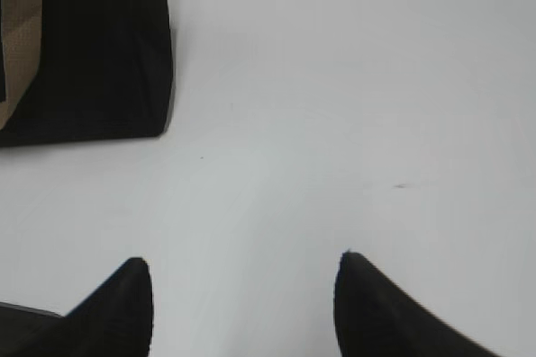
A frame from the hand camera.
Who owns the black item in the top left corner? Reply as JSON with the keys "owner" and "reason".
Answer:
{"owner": null, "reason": "The photo can't show who owns the item."}
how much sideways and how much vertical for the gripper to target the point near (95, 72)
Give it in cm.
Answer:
left 11.5 and up 1.9
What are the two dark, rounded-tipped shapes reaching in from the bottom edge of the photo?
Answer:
They appear to be the fingers of the gripper.
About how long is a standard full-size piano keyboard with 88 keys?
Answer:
About 1.2 metres (4 feet)
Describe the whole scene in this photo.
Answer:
A mostly empty, pale surface fills the view, with a few small dark marks on it. A black item with a tan, textured part is partly visible in the top left corner. Two dark gripper fingers reach in from the bottom edge.
